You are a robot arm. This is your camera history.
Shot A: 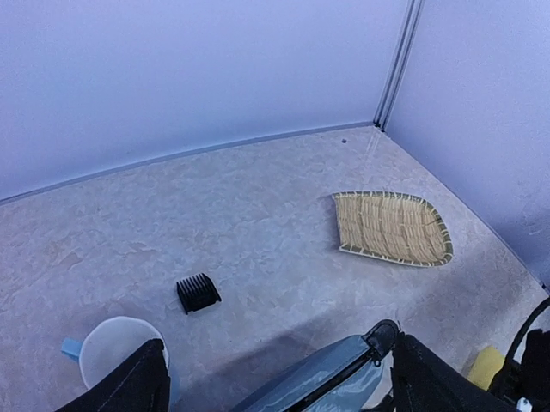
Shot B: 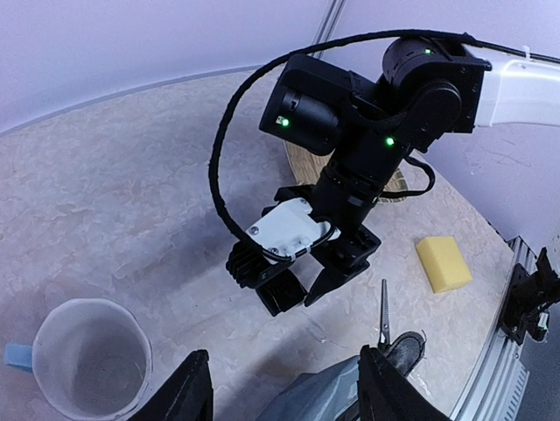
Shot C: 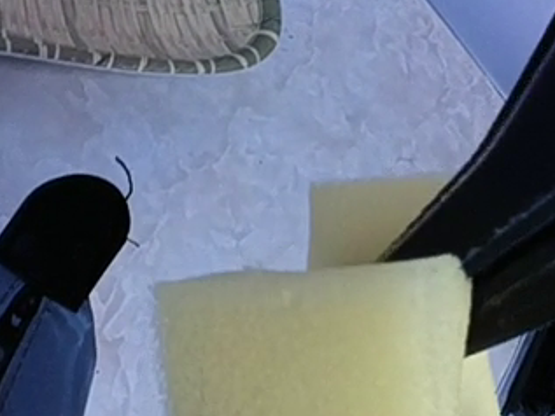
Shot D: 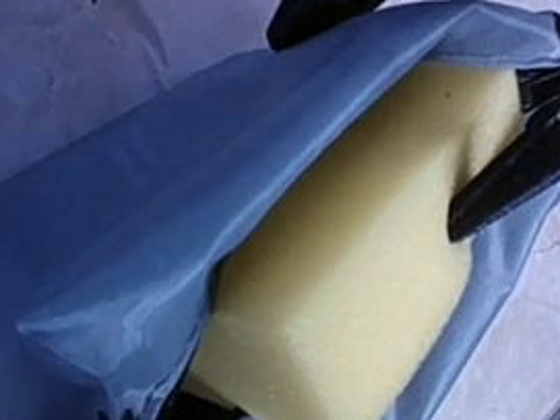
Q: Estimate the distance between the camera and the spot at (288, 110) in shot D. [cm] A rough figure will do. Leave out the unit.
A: 13
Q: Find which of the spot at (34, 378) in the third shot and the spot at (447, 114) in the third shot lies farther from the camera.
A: spot at (447, 114) in the third shot
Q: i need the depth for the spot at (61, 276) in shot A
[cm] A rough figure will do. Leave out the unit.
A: 36
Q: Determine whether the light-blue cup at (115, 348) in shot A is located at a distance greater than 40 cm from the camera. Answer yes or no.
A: no
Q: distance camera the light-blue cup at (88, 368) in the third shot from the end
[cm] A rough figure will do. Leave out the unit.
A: 22
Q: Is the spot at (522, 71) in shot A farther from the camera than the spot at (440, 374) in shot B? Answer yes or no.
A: yes
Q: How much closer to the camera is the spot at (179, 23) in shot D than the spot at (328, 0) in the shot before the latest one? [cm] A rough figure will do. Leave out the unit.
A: 21
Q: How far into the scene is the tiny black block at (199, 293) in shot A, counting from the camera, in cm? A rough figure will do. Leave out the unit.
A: 38
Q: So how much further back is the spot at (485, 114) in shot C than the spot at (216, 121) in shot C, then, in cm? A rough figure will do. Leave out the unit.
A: 15
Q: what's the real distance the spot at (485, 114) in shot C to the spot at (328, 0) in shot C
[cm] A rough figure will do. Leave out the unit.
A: 17
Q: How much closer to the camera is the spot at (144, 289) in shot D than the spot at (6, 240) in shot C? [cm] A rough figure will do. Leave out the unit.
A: 6
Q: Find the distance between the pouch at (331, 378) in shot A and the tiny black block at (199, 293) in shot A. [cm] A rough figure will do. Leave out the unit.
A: 21
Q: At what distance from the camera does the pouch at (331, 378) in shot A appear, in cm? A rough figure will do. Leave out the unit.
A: 23
